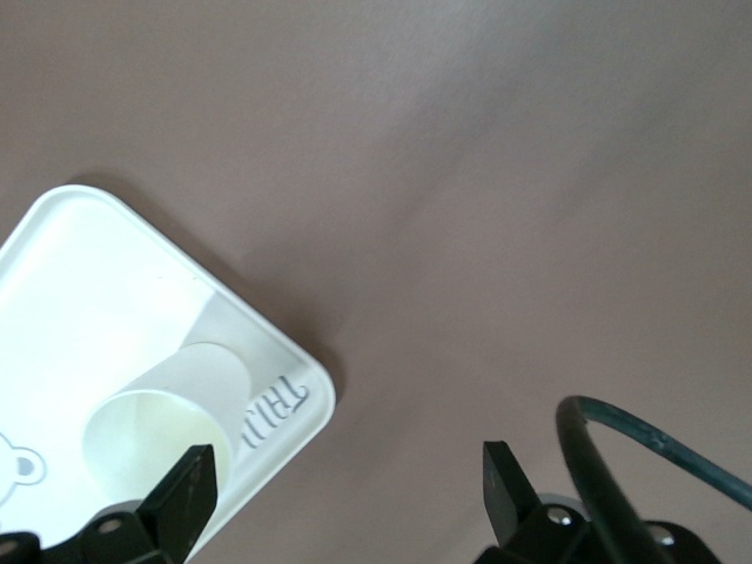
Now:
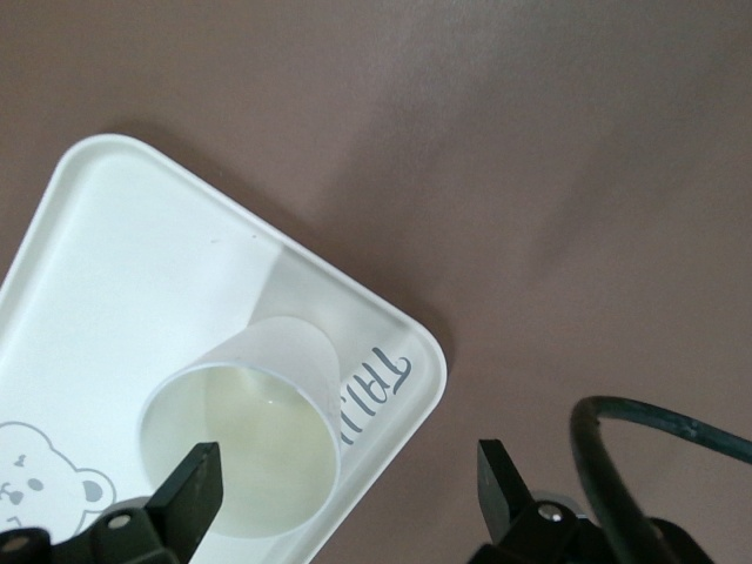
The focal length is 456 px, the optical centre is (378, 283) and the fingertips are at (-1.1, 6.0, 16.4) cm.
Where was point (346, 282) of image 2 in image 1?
[263, 326]
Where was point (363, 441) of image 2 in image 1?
[264, 447]
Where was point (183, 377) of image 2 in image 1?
[122, 398]
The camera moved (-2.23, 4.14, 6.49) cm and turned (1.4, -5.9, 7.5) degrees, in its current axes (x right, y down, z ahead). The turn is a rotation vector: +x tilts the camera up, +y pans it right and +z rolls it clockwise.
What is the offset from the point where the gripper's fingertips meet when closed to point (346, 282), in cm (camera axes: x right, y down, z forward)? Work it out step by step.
Match in image 1: (263, 326)
Lens distortion: small
Without the rotation = (263, 326) rotated by (-1.4, 5.9, -7.5) degrees = (319, 348)
Shift in y = 348 − 282 = 66 px
Pixels from centre = 348 − 283 = 65 px
Depth = (focal length × move down − pixels from centre × move ahead) ÷ shift = (456 × 4.14 − 65 × 6.49) ÷ 66 = (1887.84 − 421.85) ÷ 66 = 1465.99 ÷ 66 = 22.2 cm
Right of the camera = (x − centre x) × depth ÷ focal length = (346 − 378) × 22.2 ÷ 456 = -1.6 cm
Down from the camera = (y − centre y) × depth ÷ focal length = (282 − 283) × 22.2 ÷ 456 = 0.0 cm
From the fingertips = (right, down, depth) − fingertips = (-1.6, 0.0, 22.2) − (-1.1, 6.0, 16.4) = (-0.5, -6.0, 5.8) cm
Between the fingers? no
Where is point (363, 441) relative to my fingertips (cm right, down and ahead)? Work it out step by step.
Match in image 1: (264, 447)
Lens distortion: small
Without the rotation = (264, 447) rotated by (-1.4, 5.9, -7.5) degrees = (335, 467)
Shift in x = 335 − 363 = -28 px
Pixels from centre = 335 − 378 = -43 px
Depth = (focal length × move right − pixels from centre × move ahead) ÷ shift = (456 × (-2.23) − (-43) × 6.49) ÷ (-28) = (-1016.88 − (-279.07)) ÷ (-28) = -737.81 ÷ (-28) = 26.4 cm
Right of the camera = (x − centre x) × depth ÷ focal length = (363 − 378) × 26.4 ÷ 456 = -0.9 cm
Down from the camera = (y − centre y) × depth ÷ focal length = (441 − 283) × 26.4 ÷ 456 = 9.1 cm
From the fingertips = (right, down, depth) − fingertips = (-0.9, 9.1, 26.4) − (-1.1, 6.0, 16.4) = (0.2, 3.1, 10.0) cm
Between the fingers? no
